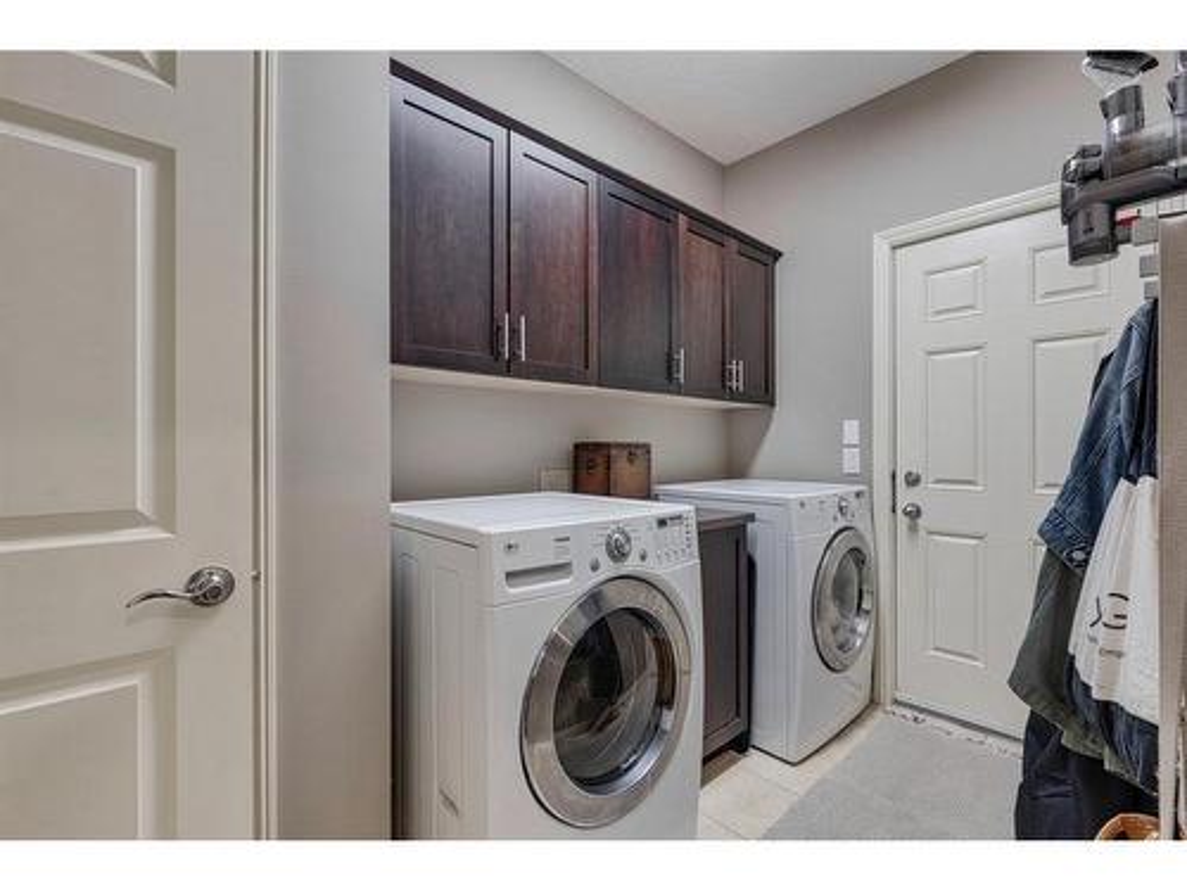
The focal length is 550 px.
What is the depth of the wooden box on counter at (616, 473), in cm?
214.6
